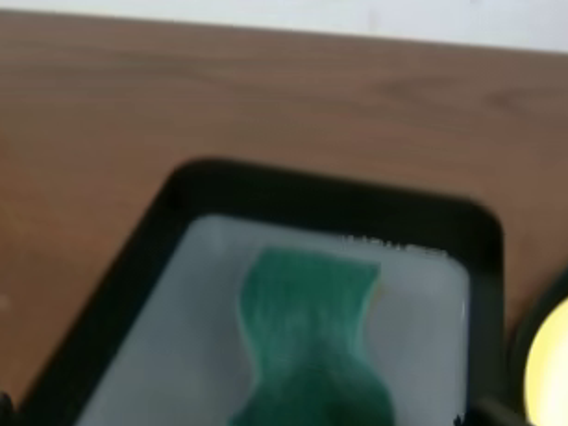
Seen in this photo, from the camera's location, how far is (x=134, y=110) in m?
0.488

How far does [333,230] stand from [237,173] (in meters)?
0.068

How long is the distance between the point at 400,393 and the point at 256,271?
9.1cm

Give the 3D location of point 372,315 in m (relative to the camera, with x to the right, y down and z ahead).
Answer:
(0.047, 0.055, 0.326)

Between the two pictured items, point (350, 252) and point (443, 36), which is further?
point (443, 36)

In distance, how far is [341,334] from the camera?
0.916 feet

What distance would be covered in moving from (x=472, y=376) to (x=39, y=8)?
58.1 centimetres

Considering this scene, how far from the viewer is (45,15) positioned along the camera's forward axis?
2.084 ft

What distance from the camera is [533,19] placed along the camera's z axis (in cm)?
55.1

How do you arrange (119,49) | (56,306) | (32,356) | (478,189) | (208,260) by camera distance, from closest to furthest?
(32,356) < (56,306) < (208,260) < (478,189) < (119,49)

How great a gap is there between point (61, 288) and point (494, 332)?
23.5 cm

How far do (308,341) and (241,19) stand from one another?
0.415m

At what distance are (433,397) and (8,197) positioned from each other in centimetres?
30.0

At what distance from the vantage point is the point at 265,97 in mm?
503

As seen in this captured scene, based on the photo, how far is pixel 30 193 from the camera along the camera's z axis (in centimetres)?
40.5

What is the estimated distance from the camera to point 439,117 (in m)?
0.479

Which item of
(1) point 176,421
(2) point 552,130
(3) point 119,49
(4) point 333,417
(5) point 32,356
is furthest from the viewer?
(3) point 119,49

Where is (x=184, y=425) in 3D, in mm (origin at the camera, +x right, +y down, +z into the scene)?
(-47, 98, 275)

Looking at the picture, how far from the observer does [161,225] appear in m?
0.346

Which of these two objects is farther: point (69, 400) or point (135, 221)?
point (135, 221)

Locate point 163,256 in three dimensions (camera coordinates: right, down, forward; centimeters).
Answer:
(-7.1, 2.5, 34.8)

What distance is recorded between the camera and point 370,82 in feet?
1.713

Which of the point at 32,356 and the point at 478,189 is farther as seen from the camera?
the point at 478,189
